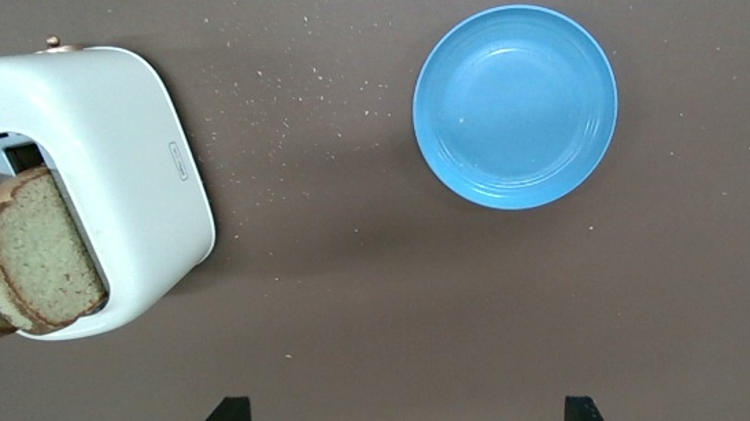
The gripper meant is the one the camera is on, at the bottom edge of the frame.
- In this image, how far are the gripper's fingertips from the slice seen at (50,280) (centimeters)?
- 33.7 cm.
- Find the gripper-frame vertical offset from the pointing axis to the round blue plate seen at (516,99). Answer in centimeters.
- 13.7 cm up.
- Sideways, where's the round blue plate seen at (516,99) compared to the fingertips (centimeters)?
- 8.2 cm right.
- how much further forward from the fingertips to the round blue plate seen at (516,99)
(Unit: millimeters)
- 377 mm.
